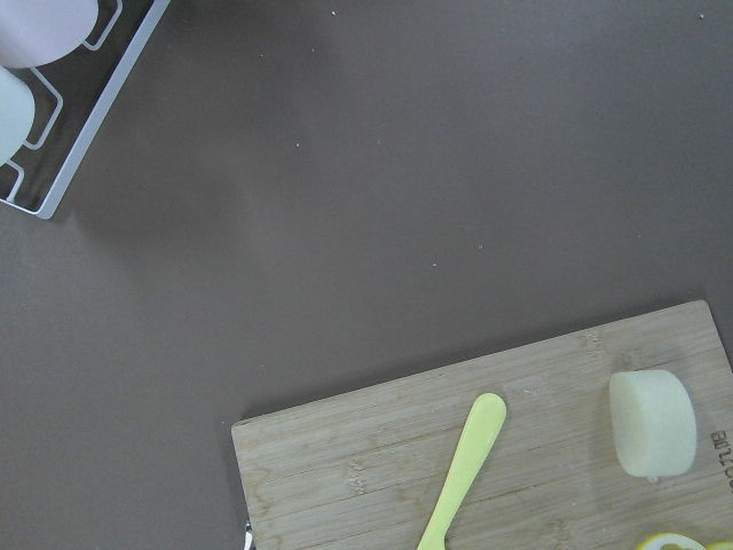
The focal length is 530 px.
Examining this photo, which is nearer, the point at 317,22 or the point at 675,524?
the point at 675,524

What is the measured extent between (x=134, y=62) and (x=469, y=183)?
27.2cm

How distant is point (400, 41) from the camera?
412 millimetres

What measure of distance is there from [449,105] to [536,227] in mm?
112

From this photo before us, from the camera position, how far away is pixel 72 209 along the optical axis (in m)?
0.390

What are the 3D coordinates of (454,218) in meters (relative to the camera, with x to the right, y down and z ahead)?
(0.063, -0.043, 0.387)

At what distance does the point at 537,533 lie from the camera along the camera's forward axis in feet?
1.104

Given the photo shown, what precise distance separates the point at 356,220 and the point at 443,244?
6.5 cm

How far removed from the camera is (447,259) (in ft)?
1.252

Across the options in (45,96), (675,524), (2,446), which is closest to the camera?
(675,524)

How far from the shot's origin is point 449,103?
1.322 ft

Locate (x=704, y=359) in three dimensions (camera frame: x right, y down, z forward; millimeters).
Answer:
(224, 54, 353)

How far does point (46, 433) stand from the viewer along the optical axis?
361 millimetres

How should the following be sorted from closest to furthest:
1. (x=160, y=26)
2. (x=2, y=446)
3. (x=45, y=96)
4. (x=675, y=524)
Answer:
(x=675, y=524)
(x=2, y=446)
(x=45, y=96)
(x=160, y=26)

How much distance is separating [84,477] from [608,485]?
34.5 cm

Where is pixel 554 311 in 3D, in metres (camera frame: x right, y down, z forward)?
(0.132, 0.023, 0.374)

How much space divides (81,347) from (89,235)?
81mm

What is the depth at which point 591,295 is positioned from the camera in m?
0.376

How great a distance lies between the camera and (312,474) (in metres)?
0.341

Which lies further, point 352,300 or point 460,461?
point 352,300

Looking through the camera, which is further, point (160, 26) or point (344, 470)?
point (160, 26)

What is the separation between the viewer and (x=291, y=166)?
0.395m

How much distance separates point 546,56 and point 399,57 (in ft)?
0.373
